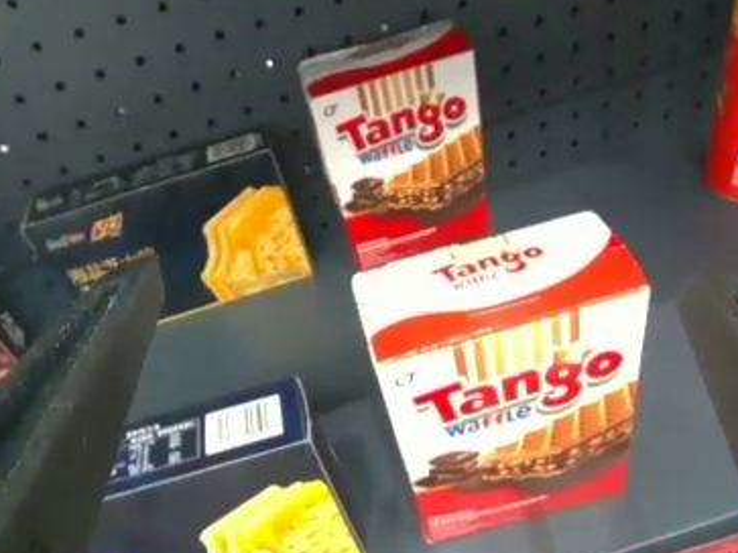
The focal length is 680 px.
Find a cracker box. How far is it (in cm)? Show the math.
Location: (505, 346)
Edges: (387, 409), (640, 342)
Size in the image = sqrt((640 - 387)^2 + (409 - 342)^2) = 262 px
Actual size ≈ 9.6 cm
Depth = focal length * actual size / size in the image = 680 * 9.6 / 262 = 24.9 cm
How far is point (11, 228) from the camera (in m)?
0.439
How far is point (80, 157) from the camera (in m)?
0.422
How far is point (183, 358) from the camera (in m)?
0.449
